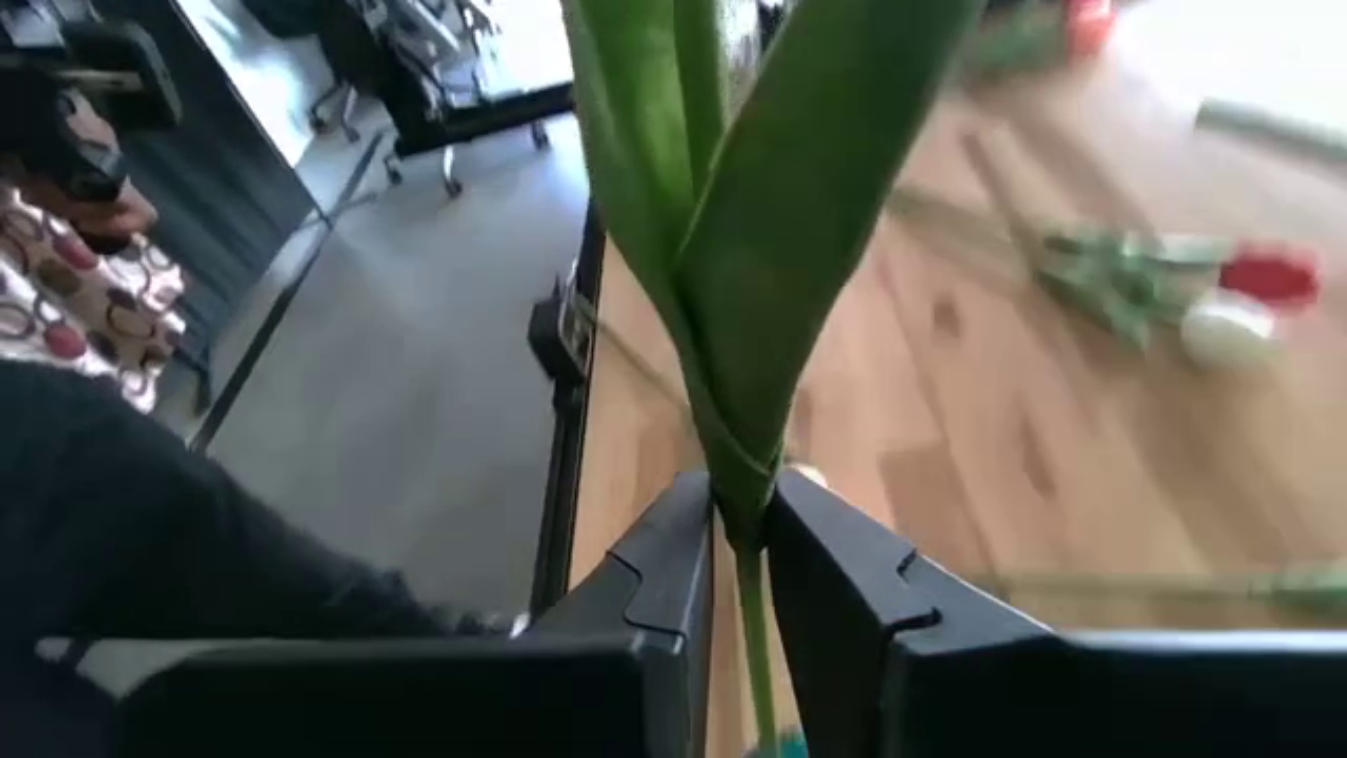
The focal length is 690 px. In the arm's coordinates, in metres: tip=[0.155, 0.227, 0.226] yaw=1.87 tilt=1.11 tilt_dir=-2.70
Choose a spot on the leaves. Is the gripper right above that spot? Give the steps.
Leaves: pixel (779, 234)
Spot straight below the gripper: (753, 495)
Error right in the picture: about 0.013 m
Error up in the picture: about 0.004 m
Picture right, in the arm's axes = (cos(yaw), sin(yaw)) = (cos(1.87), sin(1.87)) = (-0.295, 0.956)
Picture up, in the arm's axes = (-sin(yaw), cos(yaw)) = (-0.956, -0.295)
Move = error right * picture right + error up * picture up = 0.013 * (-0.295, 0.956) + 0.004 * (-0.956, -0.295) = (-0.008, 0.011) m
Goal = tip + move = (0.155, 0.227) + (-0.008, 0.011) = (0.147, 0.238) m
Distance to move = sqrt((-0.008)^2 + 0.011^2) = 0.014 m
Lined up (within 0.02 m)? 0.014 < 0.02, so yes
